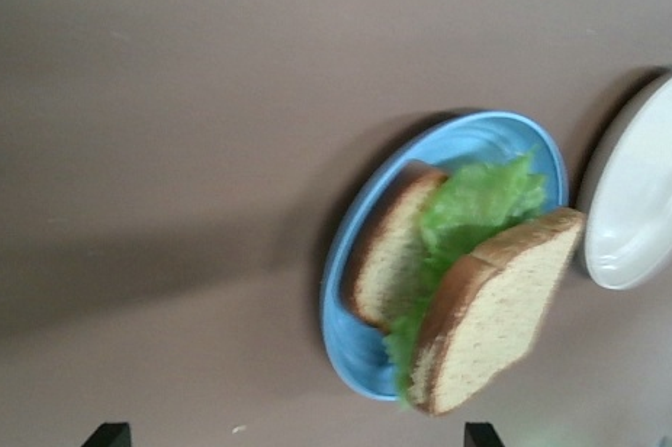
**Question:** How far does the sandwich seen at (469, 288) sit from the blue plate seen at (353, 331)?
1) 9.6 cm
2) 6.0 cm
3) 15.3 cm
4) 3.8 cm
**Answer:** 1) 9.6 cm

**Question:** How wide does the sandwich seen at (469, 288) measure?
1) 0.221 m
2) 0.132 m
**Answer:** 2) 0.132 m

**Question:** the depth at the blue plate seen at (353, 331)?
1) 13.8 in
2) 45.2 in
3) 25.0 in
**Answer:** 1) 13.8 in

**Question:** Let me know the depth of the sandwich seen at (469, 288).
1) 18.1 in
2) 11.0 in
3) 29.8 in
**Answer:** 2) 11.0 in

